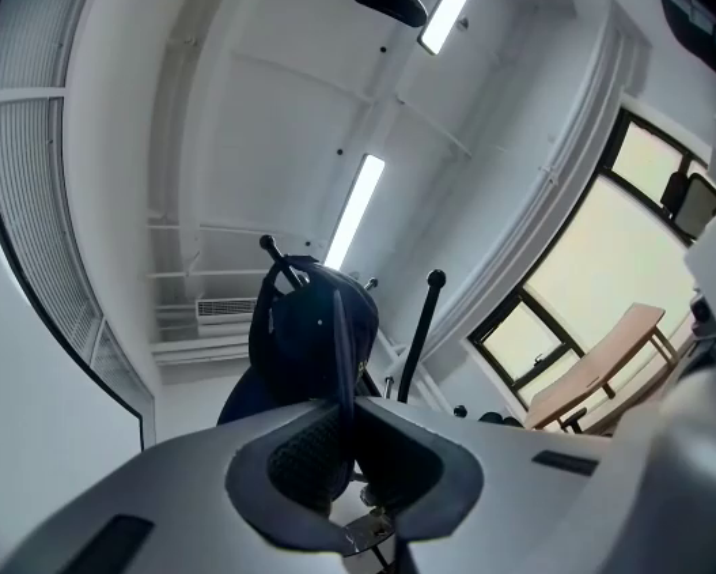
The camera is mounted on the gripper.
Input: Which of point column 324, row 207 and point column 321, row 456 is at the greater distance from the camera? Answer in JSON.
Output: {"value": "point column 324, row 207"}
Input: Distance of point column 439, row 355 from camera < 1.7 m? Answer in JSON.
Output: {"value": false}
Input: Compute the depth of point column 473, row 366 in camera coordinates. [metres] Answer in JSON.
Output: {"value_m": 2.48}
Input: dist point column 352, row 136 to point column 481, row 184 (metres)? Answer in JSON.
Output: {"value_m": 1.71}
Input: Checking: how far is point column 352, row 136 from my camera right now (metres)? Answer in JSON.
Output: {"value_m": 1.84}
